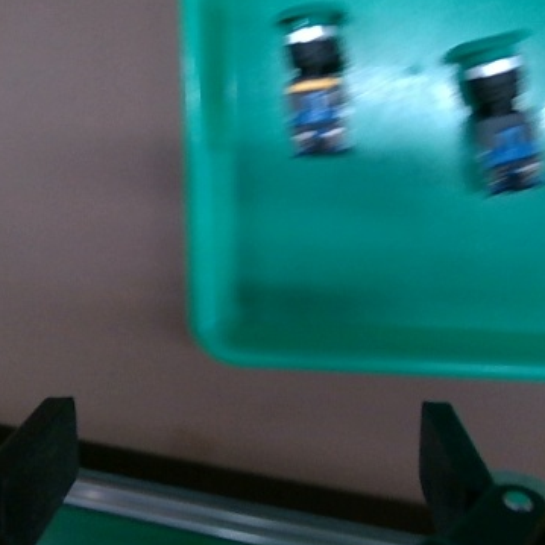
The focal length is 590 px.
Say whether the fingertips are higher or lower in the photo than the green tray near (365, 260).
Lower
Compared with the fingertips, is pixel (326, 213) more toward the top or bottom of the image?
Top
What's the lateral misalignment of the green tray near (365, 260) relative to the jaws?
5.5 centimetres right
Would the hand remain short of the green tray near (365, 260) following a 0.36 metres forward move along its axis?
No
